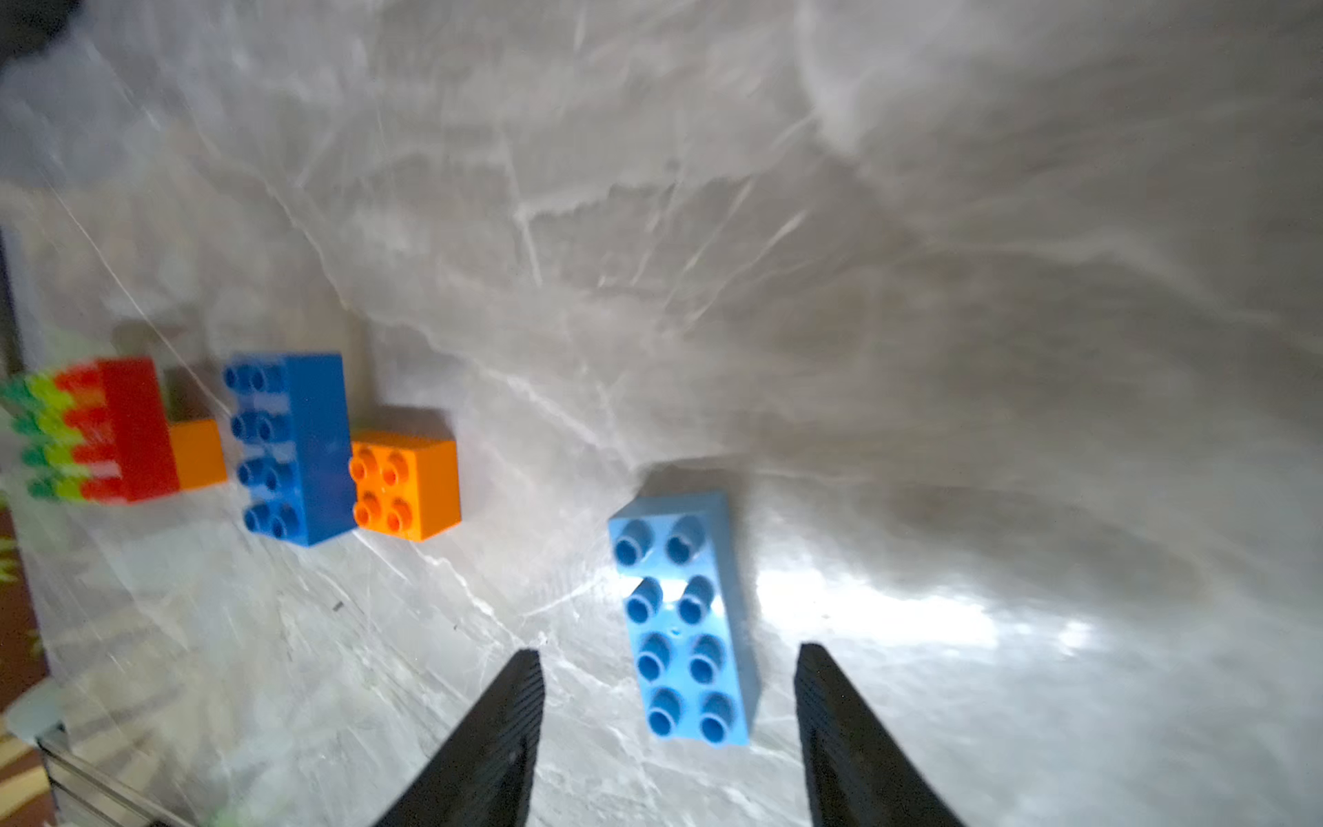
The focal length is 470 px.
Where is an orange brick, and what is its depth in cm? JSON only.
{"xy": [402, 469], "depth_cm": 16.5}
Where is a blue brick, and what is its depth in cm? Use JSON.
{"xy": [291, 420], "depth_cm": 15.7}
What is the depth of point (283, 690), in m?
0.26
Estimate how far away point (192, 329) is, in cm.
24.2
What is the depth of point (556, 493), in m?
0.17
